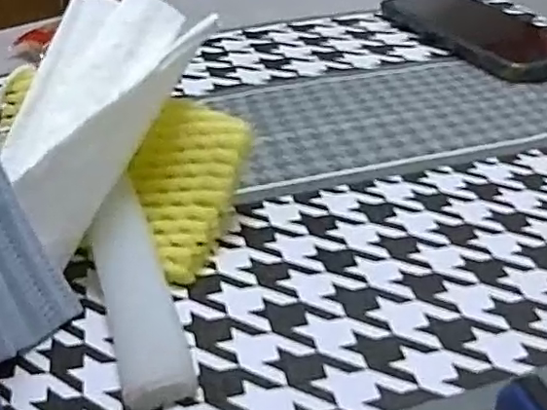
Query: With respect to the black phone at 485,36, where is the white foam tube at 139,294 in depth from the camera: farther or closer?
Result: closer
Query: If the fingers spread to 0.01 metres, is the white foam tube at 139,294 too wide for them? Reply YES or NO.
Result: YES
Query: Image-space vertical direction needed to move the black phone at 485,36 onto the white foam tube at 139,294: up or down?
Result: down
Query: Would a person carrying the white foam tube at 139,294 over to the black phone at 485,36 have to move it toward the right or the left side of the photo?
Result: right
